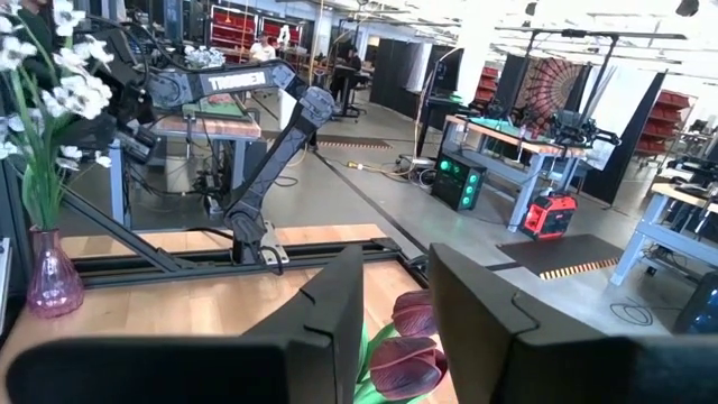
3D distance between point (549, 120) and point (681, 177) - 1.13 meters
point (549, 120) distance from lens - 3.42 meters
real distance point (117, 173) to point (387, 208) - 2.21 meters
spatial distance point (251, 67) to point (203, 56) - 1.72 meters
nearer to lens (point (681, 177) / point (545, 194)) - Point (681, 177)
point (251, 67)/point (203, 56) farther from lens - Point (203, 56)
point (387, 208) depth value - 3.40 meters
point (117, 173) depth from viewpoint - 1.73 meters
